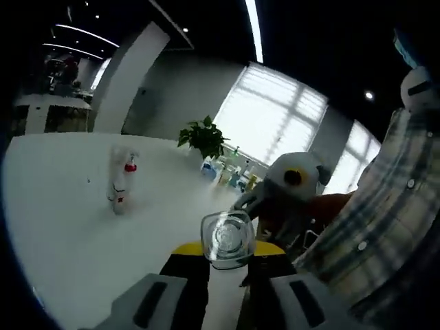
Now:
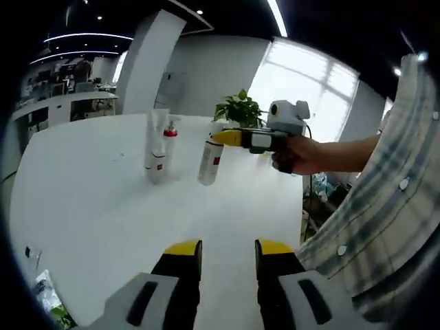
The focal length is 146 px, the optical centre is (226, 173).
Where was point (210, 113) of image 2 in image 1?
[176, 137]
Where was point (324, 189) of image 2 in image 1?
hidden
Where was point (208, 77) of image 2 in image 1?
[180, 98]
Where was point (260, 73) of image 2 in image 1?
[230, 97]
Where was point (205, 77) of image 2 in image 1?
[177, 97]
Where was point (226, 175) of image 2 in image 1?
[183, 206]
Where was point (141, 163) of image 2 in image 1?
[105, 193]
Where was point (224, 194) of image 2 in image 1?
[180, 226]
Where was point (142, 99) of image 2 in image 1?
[114, 114]
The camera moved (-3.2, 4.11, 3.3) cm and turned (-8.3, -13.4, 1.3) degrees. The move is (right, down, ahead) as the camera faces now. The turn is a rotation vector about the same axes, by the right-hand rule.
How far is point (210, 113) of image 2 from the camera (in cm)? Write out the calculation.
Match in image 1: (176, 137)
Lens distortion: too large to triangulate
Depth by eye ≈ 265.3 cm
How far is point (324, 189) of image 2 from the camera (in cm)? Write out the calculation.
Match in image 1: hidden, so can't triangulate
Depth by eye ≈ 120.8 cm
